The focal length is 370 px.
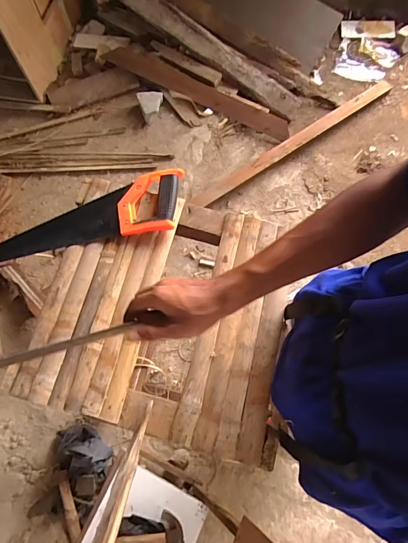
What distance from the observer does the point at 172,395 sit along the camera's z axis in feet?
4.275

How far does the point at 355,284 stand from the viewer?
0.480m

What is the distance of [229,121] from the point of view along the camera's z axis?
166.6 centimetres

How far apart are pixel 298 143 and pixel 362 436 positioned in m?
1.441

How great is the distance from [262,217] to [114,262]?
3.330 ft

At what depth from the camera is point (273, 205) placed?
1.580 m

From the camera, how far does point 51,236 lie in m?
0.689

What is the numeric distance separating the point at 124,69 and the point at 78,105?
0.856 ft

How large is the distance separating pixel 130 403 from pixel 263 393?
0.704 ft

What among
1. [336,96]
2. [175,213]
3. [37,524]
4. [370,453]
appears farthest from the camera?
[336,96]

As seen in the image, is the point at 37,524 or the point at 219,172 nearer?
the point at 37,524

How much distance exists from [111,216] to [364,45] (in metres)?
1.761

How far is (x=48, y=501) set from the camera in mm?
1208

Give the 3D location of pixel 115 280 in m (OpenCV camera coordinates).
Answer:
(-0.157, 0.015, 0.660)

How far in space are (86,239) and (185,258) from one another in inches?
32.19

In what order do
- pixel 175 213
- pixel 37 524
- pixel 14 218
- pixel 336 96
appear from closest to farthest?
pixel 175 213, pixel 37 524, pixel 14 218, pixel 336 96

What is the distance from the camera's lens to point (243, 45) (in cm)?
164.9

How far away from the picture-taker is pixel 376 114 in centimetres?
170.4

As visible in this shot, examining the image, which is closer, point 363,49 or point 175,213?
point 175,213

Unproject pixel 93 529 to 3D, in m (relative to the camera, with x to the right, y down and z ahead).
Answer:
(-0.306, 0.714, 1.055)

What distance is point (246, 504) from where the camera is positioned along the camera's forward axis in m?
1.208

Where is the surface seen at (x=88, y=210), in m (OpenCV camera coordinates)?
(-0.222, -0.117, 0.715)

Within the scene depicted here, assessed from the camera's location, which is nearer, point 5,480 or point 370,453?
point 370,453
